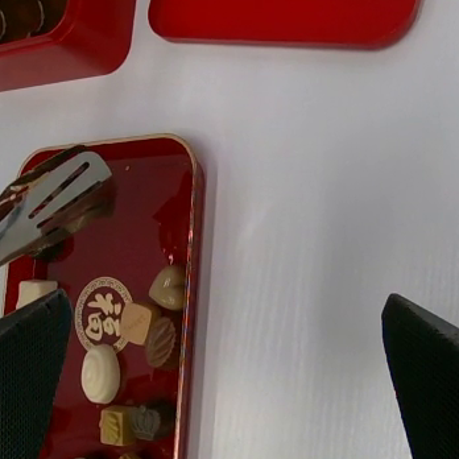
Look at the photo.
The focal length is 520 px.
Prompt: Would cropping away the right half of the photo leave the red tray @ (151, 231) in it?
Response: yes

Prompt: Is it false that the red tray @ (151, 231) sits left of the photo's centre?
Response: no

